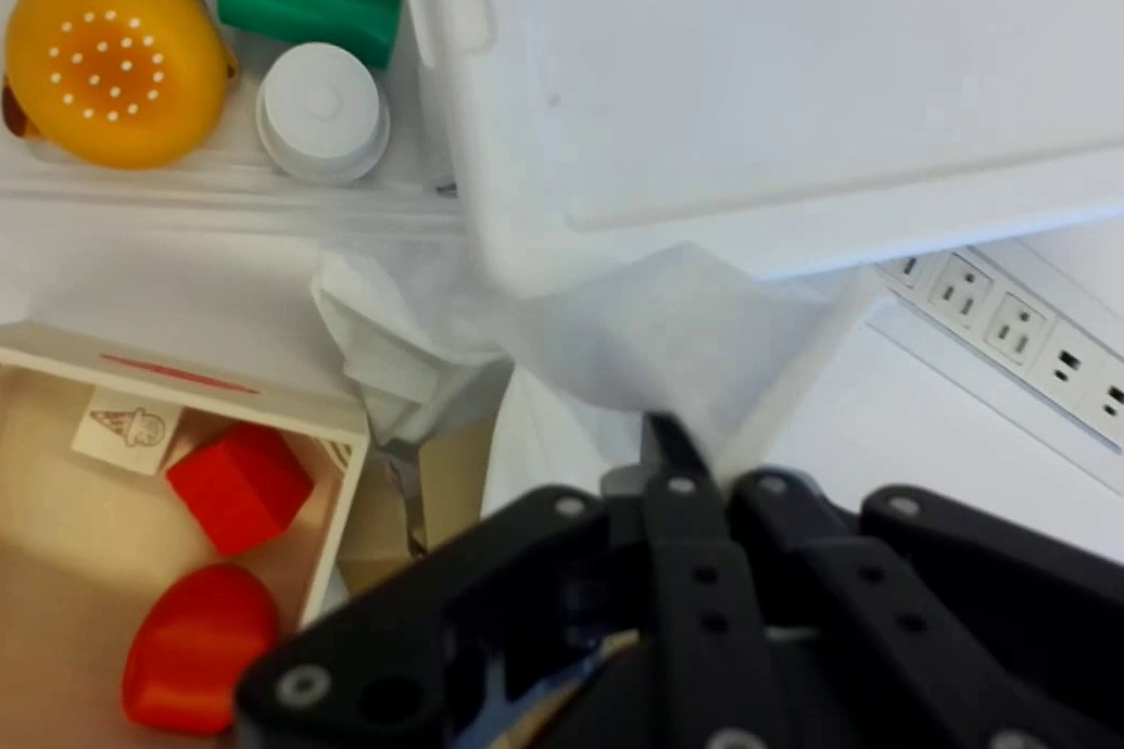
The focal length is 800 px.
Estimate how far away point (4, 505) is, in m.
0.309
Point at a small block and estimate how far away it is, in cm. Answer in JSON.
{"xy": [127, 429], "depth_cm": 28.9}
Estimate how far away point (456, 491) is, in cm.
27.6
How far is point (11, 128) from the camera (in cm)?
27.4
